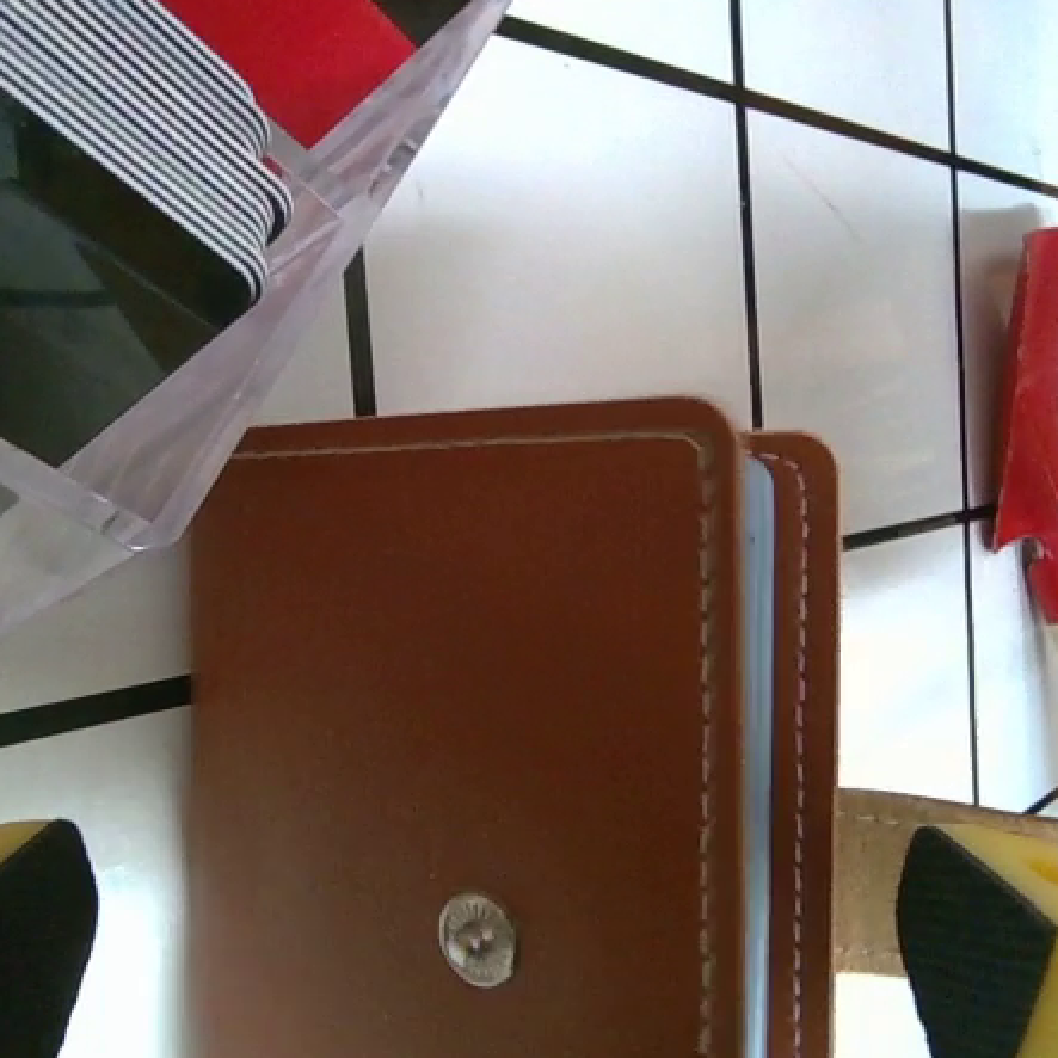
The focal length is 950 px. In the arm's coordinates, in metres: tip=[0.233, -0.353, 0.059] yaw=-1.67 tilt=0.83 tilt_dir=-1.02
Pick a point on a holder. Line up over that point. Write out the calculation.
Holder: pixel (443, 736)
Where the gripper would land: (449, 848)
Offset right in the image ≈ -0.002 m
Offset up in the image ≈ 0.013 m
Image right, in the arm's axes = (cos(yaw), sin(yaw)) = (cos(-1.67), sin(-1.67)) = (-0.099, -0.995)
Image up, in the arm's axes = (-sin(yaw), cos(yaw)) = (0.995, -0.099)
Move = offset right × image right + offset up × image up = -0.002 × (-0.099, -0.995) + 0.013 × (0.995, -0.099) = (0.013, 0.001) m
New position = tip + move = (0.233, -0.353) + (0.013, 0.001) = (0.246, -0.352) m
Distance to move = √(0.013² + 0.001²) = 0.013 m
Already lined up (within 0.02 m)? 0.013 < 0.02, so yes
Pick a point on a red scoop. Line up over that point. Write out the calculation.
Red scoop: pixel (1049, 402)
Where the gripper would land: (449, 848)
Offset right in the image ≈ 0.245 m
Offset up in the image ≈ 0.071 m
Image right, in the arm's axes = (cos(yaw), sin(yaw)) = (cos(-1.67), sin(-1.67)) = (-0.099, -0.995)
Image up, in the arm's axes = (-sin(yaw), cos(yaw)) = (0.995, -0.099)
Move = offset right × image right + offset up × image up = 0.245 × (-0.099, -0.995) + 0.071 × (0.995, -0.099) = (0.046, -0.251) m
New position = tip + move = (0.233, -0.353) + (0.046, -0.251) = (0.279, -0.604) m
Distance to move = √(0.046² + (-0.251)²) = 0.255 m
Already lined up (within 0.02 m)? 0.255 ≥ 0.02, so no
